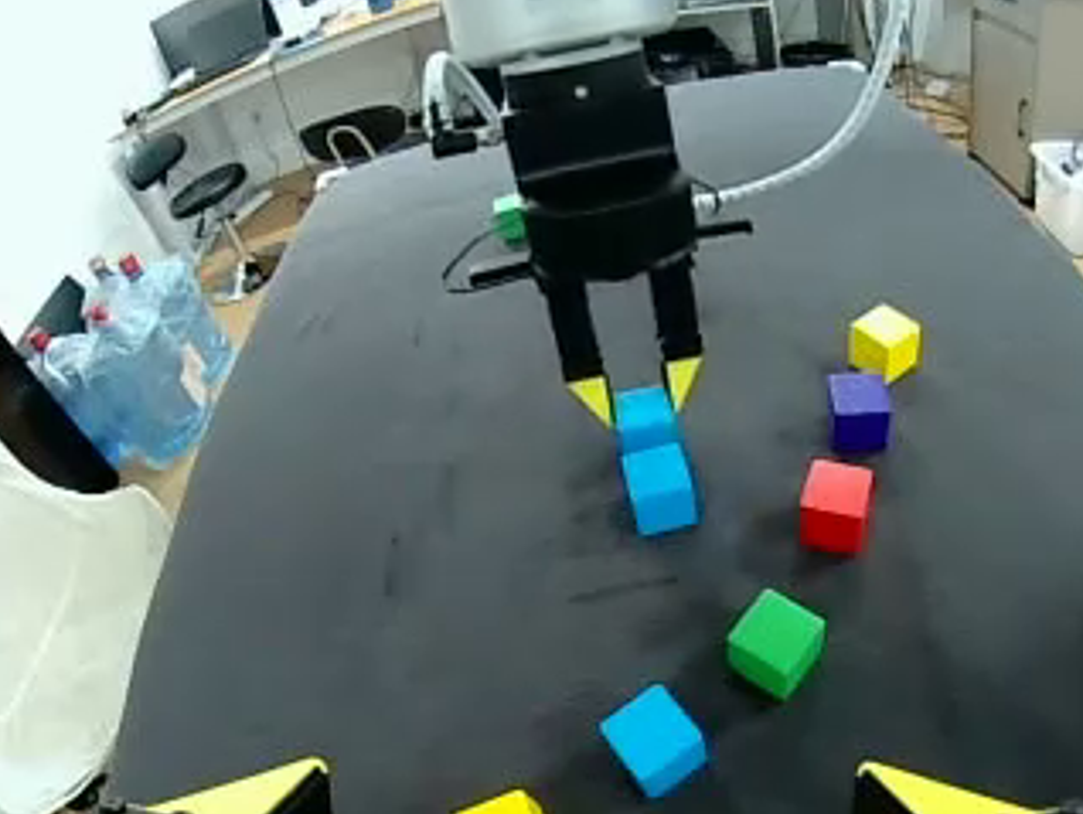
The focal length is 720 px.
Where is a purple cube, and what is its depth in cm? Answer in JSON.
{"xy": [863, 403], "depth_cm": 34.7}
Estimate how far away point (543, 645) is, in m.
0.337
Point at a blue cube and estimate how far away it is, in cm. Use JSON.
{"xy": [648, 733], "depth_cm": 26.9}
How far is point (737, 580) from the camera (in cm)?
33.6
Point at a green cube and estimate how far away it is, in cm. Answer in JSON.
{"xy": [778, 635], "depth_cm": 28.3}
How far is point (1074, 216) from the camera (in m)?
1.460
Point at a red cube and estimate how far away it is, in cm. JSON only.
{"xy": [839, 495], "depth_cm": 31.6}
